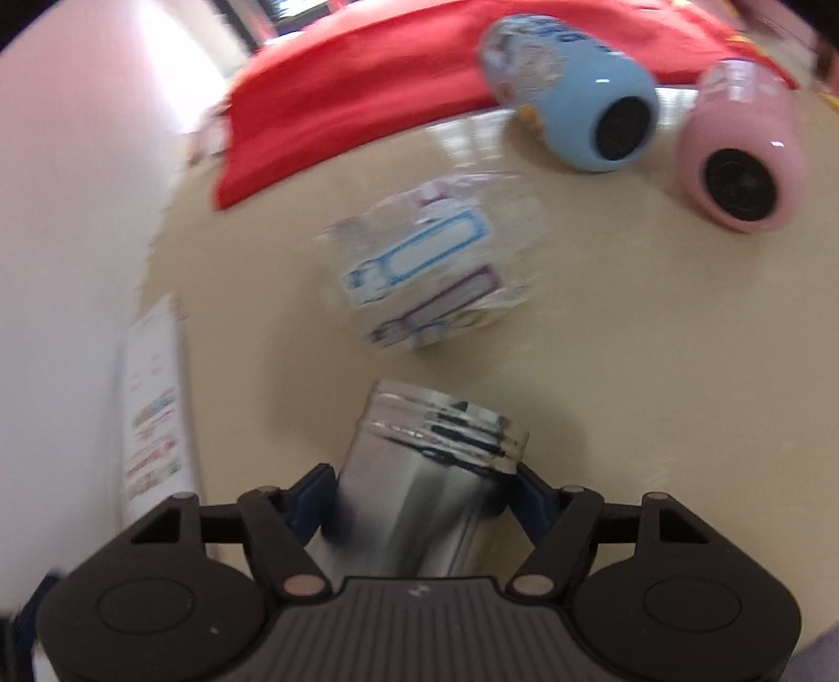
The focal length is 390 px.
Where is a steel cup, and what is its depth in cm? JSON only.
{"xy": [420, 493], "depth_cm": 10.5}
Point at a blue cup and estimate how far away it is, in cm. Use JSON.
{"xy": [572, 89], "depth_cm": 14.5}
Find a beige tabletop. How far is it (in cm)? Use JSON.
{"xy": [603, 368], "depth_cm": 16.5}
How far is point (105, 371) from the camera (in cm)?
26.5
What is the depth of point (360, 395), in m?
0.199
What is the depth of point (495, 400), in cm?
17.6
